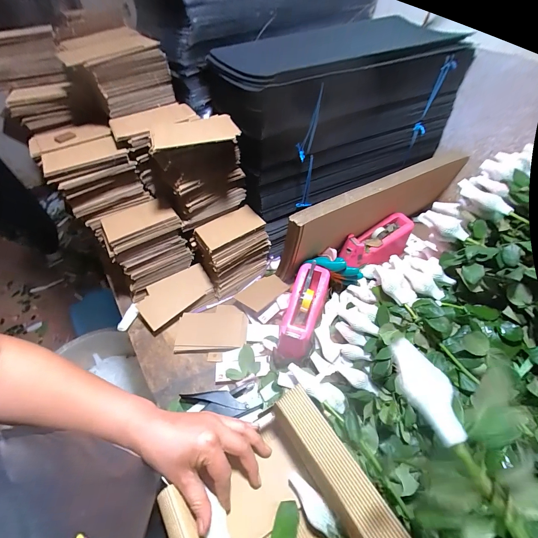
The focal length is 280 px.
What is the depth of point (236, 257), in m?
0.61
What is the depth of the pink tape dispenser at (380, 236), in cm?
70.2
